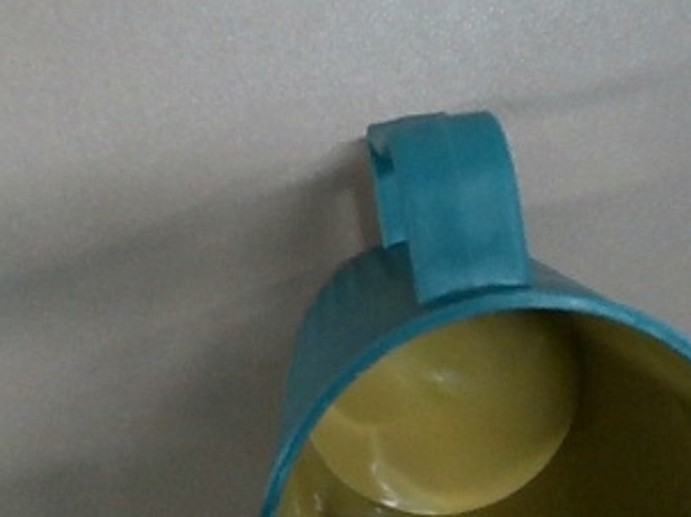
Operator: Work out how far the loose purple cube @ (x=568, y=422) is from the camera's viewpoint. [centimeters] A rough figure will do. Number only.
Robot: Loose purple cube not found.
